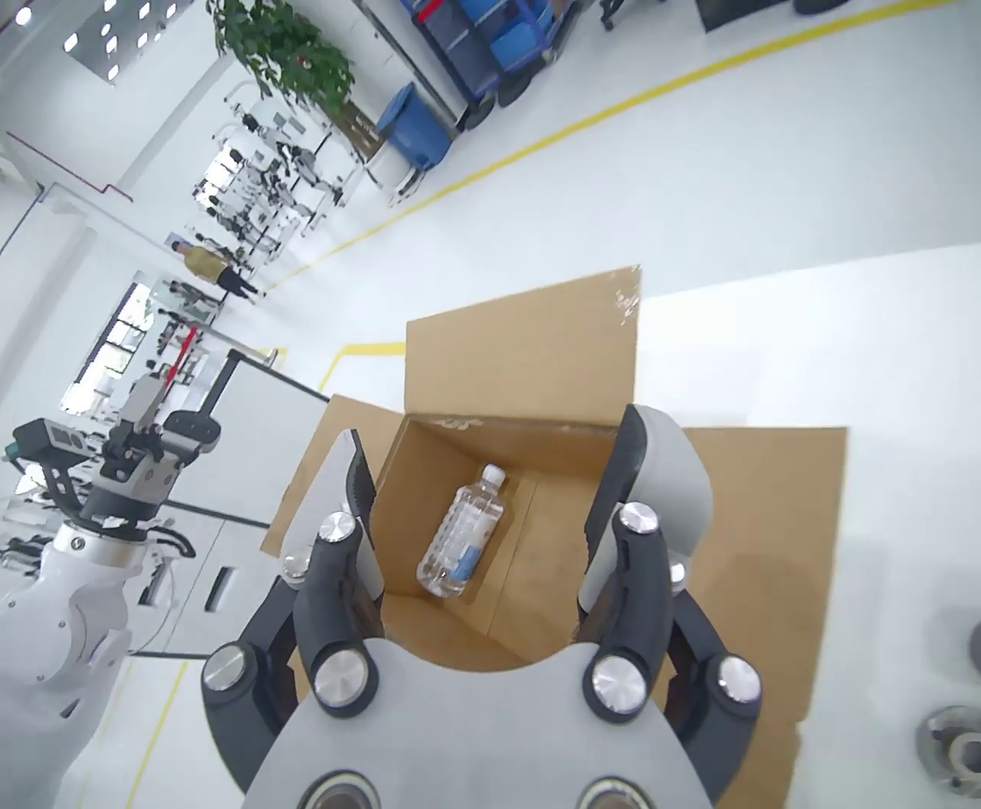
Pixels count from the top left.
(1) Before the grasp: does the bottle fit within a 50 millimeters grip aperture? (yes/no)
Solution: No
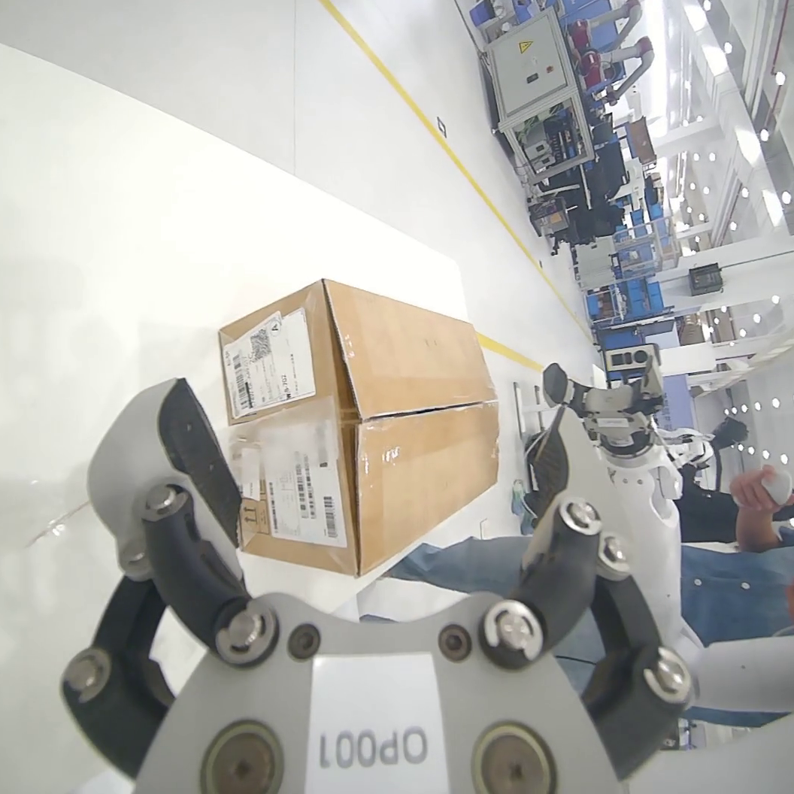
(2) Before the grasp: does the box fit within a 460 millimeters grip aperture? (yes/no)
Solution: Yes
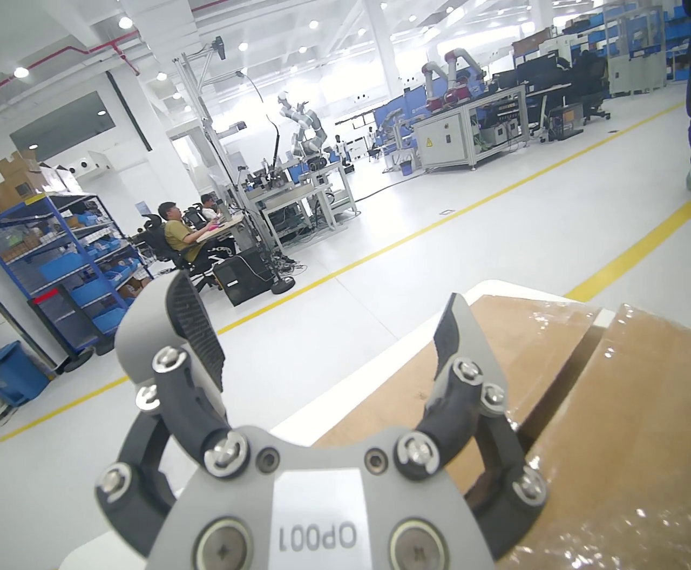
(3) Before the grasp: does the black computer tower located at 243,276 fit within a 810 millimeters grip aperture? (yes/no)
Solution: Yes
